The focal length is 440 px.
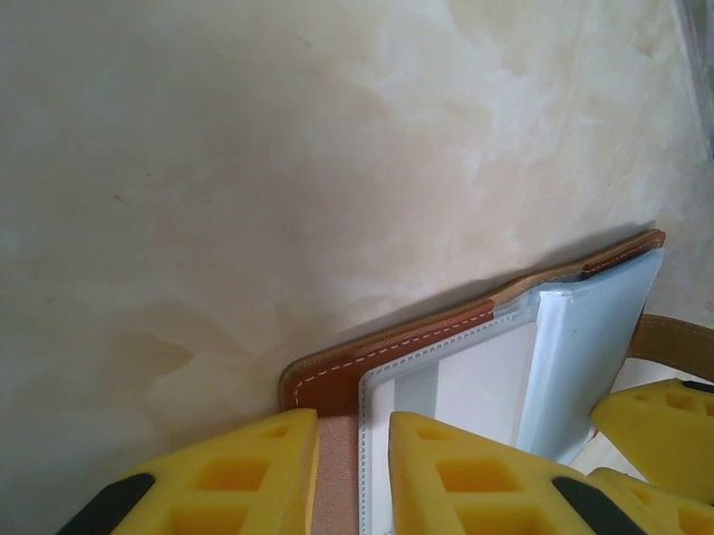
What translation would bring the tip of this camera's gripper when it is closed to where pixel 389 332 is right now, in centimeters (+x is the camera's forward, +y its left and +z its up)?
(0.5, -0.8, 2.0)

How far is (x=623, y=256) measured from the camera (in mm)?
152

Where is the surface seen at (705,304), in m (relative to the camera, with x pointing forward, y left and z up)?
(0.251, -0.206, -0.019)

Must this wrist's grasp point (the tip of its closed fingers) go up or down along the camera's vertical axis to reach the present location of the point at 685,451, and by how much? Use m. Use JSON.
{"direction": "down", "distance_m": 0.036}

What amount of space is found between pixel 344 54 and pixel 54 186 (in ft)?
0.15

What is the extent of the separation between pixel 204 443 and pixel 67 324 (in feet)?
0.10

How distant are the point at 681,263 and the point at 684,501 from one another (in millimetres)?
112

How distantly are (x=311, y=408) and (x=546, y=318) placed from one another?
0.256ft

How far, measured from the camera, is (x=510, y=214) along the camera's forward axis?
4.39 inches

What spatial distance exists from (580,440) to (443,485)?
16.2 centimetres

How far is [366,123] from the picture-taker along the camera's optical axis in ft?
0.26

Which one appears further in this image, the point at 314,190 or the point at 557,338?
the point at 557,338

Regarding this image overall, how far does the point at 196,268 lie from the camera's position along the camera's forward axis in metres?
0.07

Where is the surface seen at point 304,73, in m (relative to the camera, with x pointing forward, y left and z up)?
(0.068, 0.007, 0.031)

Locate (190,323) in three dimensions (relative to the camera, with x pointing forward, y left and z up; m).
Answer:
(0.072, 0.026, -0.009)

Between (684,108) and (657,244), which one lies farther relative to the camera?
(657,244)

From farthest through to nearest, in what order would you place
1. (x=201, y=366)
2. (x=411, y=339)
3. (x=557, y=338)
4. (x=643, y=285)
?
(x=643, y=285) > (x=557, y=338) > (x=411, y=339) > (x=201, y=366)

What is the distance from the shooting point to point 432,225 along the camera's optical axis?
97 mm

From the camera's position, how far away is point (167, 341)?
0.233 ft

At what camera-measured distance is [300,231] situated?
0.08 m

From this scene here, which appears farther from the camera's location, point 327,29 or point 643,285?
point 643,285

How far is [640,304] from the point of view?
0.17m

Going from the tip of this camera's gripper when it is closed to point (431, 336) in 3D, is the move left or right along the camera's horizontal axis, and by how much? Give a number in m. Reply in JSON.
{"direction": "right", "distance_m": 0.018}

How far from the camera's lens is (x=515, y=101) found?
98 millimetres

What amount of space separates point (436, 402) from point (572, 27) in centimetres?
9.5

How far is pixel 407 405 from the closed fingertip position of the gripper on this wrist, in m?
0.02

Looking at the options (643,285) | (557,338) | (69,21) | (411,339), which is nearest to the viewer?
(69,21)
